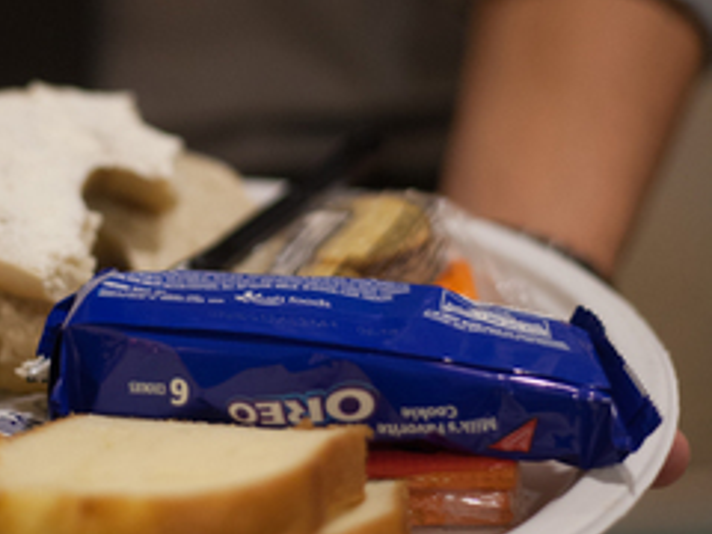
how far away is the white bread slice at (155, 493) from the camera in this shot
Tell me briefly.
The z-distance from the camera to the white bread slice at (155, 493) is 33.0 cm.

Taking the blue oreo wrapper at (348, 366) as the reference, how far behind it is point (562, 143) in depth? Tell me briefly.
Point (562, 143) is farther from the camera than the blue oreo wrapper at (348, 366) by 17.3 cm.

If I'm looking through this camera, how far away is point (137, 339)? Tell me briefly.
The z-distance from the camera to point (137, 339) is 38.0 cm.

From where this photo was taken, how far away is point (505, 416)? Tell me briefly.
The distance from the camera to point (505, 416) is 37.3 cm.

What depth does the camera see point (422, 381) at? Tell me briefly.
The estimated depth of point (422, 381) from the camera is 37.2 cm.

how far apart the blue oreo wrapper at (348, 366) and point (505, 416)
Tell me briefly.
The distance separating the blue oreo wrapper at (348, 366) and point (505, 416) is roughly 4.3 cm.

